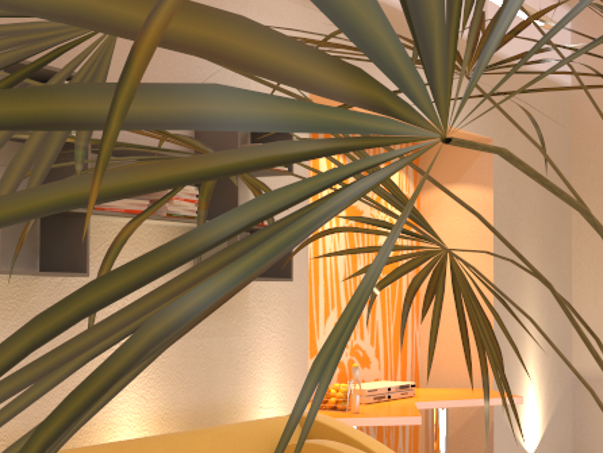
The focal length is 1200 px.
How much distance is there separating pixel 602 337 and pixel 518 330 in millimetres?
1300

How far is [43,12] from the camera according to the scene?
17.1 inches

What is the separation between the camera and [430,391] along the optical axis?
8480mm

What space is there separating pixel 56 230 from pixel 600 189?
258 inches

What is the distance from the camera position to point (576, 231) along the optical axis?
34.0 ft

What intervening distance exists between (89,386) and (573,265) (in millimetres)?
10011

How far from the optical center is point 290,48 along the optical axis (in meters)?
0.60

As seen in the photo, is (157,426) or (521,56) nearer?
(521,56)

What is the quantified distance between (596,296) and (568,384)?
787mm

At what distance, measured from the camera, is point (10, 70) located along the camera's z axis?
4538 millimetres

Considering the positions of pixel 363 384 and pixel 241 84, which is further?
pixel 363 384

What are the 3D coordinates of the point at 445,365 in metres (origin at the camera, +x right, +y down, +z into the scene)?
(1.08, 1.05, 9.01)

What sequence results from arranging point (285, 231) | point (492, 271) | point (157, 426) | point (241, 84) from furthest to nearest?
1. point (492, 271)
2. point (241, 84)
3. point (157, 426)
4. point (285, 231)

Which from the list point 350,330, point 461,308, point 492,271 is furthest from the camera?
point 492,271

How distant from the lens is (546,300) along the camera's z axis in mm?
9801

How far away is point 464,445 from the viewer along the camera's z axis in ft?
29.2

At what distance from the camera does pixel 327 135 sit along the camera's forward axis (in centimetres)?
801

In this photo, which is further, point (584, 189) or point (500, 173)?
point (584, 189)

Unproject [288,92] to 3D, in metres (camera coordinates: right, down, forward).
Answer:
(-0.02, -0.18, 1.61)

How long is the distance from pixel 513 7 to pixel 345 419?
236 inches

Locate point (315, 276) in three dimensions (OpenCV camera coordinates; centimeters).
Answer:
(9, 33, 782)

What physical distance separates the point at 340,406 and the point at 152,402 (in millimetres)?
1849

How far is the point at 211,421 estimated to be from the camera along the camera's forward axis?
577 cm
